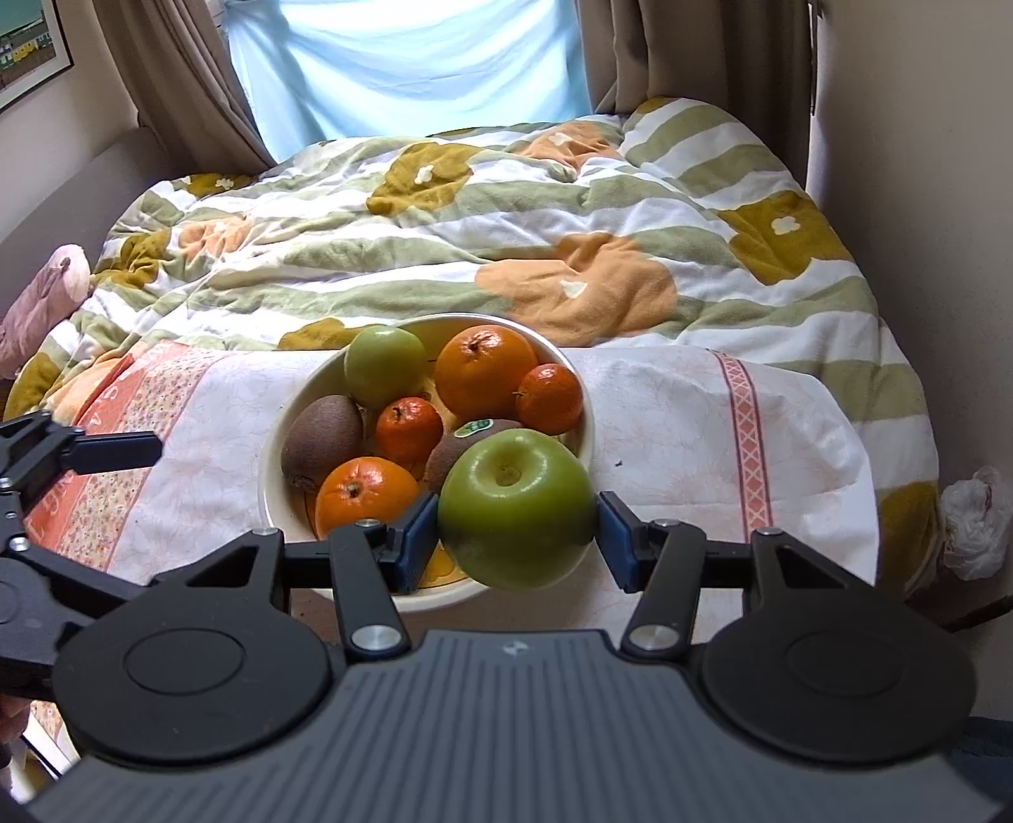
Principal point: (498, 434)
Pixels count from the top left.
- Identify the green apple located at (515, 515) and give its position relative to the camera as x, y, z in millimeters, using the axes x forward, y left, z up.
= (117, -1, -32)
